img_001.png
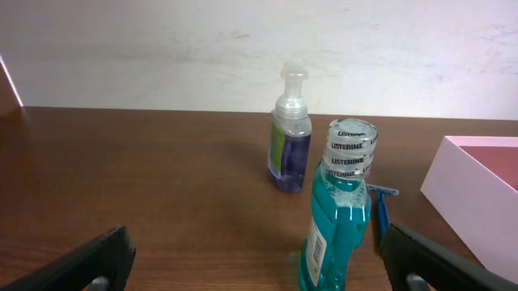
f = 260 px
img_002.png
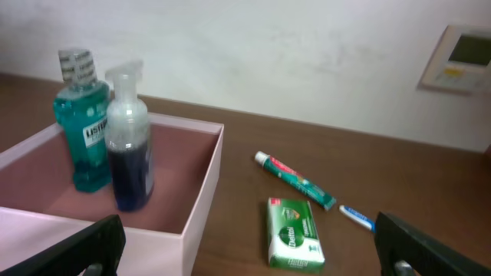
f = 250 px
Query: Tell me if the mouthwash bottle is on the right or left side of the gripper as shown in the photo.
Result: Left
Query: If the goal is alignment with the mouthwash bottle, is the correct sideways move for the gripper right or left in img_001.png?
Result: Right
